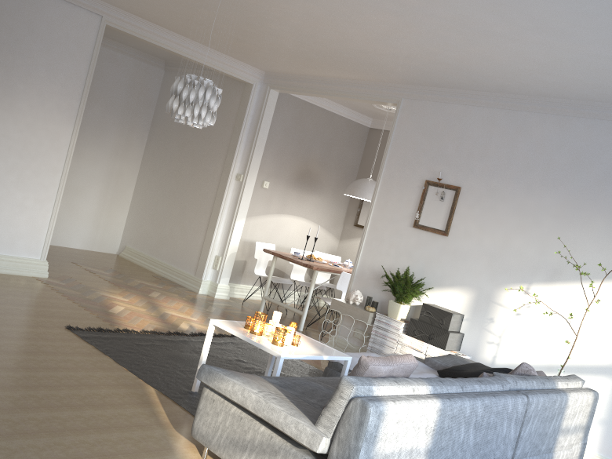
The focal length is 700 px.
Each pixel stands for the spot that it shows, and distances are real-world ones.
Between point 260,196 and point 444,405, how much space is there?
5.79 meters

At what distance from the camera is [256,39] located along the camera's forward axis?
6605 mm

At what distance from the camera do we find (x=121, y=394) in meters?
4.27

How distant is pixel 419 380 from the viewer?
3.40 m

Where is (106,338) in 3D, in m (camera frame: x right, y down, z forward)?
(-1.54, 0.84, 5.38)

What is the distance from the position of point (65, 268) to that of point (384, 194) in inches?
144

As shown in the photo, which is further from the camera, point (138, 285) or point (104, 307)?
point (138, 285)

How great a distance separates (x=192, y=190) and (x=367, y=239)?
9.39 feet

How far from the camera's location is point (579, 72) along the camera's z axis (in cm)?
483

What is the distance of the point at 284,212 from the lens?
9181 millimetres

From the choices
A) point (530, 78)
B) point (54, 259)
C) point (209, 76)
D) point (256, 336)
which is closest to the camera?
point (256, 336)

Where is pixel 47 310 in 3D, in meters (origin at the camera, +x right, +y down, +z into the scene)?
(-2.14, 0.67, 5.79)

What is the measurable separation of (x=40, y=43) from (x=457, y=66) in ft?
12.6

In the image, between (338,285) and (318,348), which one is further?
(338,285)

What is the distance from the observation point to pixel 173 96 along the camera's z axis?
4755mm

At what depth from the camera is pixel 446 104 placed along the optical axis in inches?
260

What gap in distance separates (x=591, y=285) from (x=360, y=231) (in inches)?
192

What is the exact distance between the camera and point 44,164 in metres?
6.80

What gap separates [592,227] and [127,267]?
18.8 feet

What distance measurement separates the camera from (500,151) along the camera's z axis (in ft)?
20.1

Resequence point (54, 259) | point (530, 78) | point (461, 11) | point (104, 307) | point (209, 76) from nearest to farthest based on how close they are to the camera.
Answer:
1. point (461, 11)
2. point (530, 78)
3. point (104, 307)
4. point (54, 259)
5. point (209, 76)

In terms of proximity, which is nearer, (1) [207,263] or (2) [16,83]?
(2) [16,83]

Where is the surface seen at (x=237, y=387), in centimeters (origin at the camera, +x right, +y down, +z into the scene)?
(-33, 77, 340)
